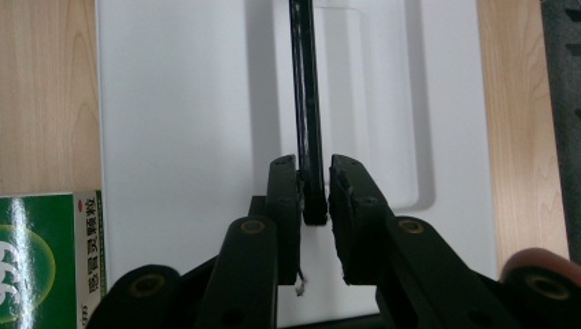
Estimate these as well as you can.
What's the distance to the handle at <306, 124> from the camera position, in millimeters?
100
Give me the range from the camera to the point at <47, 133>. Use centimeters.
24.0
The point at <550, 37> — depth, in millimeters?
1101
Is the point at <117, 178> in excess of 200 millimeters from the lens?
no
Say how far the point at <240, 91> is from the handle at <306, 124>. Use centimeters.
7.3
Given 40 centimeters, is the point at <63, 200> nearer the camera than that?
yes
